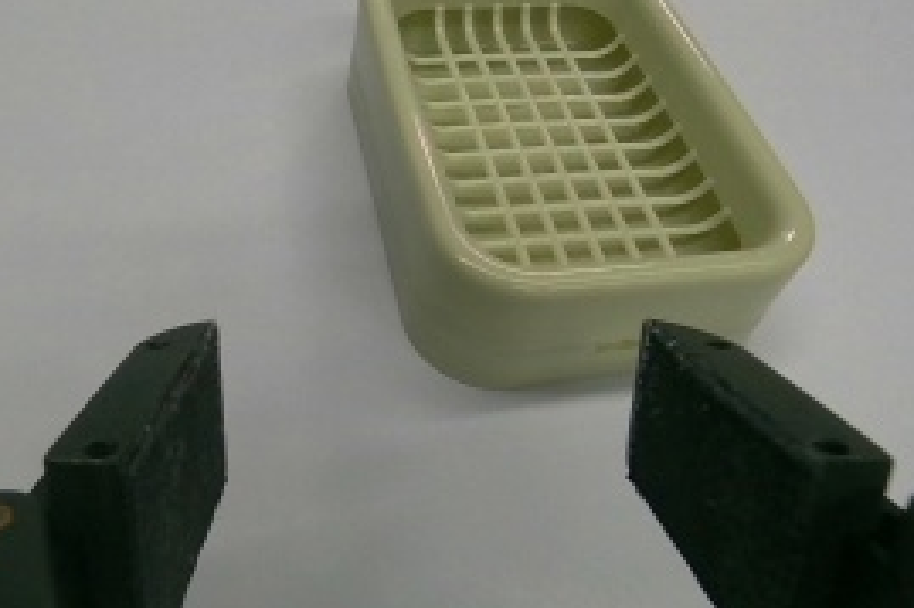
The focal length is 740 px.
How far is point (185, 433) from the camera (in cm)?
8.3
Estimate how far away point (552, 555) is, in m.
0.144
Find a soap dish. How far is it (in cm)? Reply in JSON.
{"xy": [589, 202], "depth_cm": 17.5}
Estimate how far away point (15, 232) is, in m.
0.182
